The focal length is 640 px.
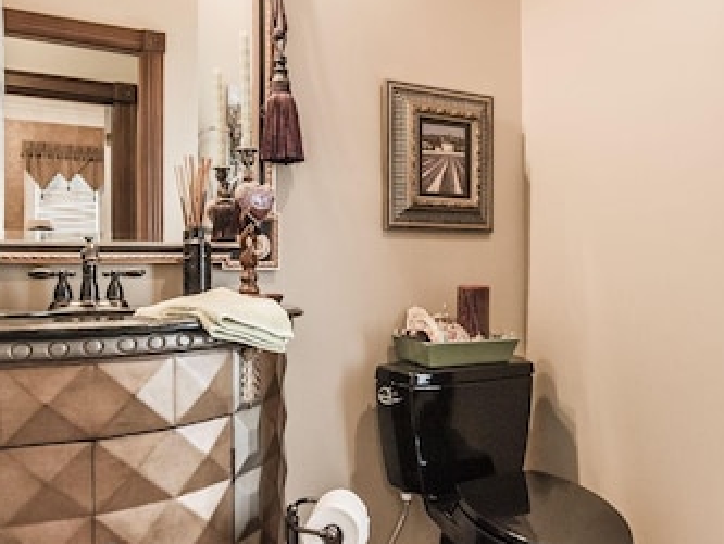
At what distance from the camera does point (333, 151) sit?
2045 mm

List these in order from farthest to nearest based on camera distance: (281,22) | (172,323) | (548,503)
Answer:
(281,22) → (548,503) → (172,323)

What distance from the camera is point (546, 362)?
7.25ft

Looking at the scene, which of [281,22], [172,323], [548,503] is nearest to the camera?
[172,323]

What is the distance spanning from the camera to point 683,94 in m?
1.70

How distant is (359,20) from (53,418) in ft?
4.87

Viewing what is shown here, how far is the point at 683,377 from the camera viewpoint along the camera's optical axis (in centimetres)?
170

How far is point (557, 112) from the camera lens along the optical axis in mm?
2166

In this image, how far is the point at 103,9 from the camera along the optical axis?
180cm

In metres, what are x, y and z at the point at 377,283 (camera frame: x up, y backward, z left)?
(-0.04, -2.10, -0.06)

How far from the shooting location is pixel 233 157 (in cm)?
191

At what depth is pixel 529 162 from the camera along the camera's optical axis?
7.58 ft

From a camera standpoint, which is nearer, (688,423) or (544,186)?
(688,423)

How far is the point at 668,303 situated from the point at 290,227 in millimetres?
1127

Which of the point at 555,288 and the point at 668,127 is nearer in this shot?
the point at 668,127

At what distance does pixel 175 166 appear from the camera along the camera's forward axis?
1844mm

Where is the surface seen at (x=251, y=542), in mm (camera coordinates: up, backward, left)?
(-587, -1419, 233)

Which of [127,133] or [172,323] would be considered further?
[127,133]

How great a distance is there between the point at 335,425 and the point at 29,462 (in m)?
0.99

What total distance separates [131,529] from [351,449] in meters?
0.90

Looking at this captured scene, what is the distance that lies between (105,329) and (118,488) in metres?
0.30

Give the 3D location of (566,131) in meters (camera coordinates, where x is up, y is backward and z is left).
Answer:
(0.47, -2.13, -0.70)

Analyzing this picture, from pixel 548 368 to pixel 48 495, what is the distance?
5.15ft
